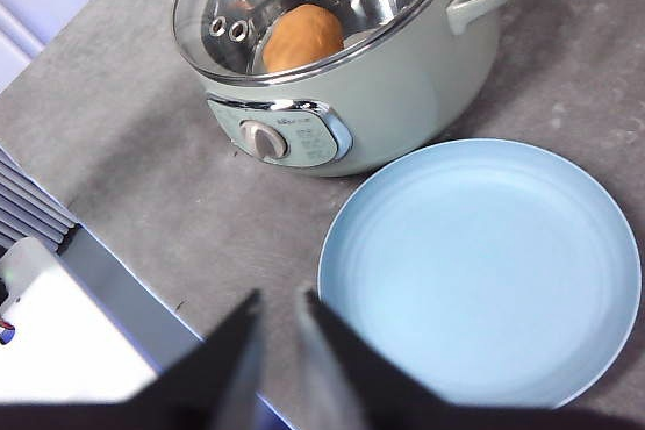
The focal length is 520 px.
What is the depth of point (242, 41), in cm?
46.2
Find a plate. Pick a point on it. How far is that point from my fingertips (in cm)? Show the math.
Where the fingertips would meet: at (281, 301), depth ~ 13.4 cm
Plate: at (480, 260), depth ~ 36.1 cm
Forward = object depth - fingertip depth = 36.1 - 13.4 = 22.7 cm
Right of the fingertips ~ 13.6 cm
Down from the fingertips ~ 1.6 cm
Total distance = sqrt(forward**2 + right**2 + down**2) = sqrt(22.7**2 + 13.6**2 + 1.6**2) = 26.5 cm
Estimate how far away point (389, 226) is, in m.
0.40
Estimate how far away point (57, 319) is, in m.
0.51
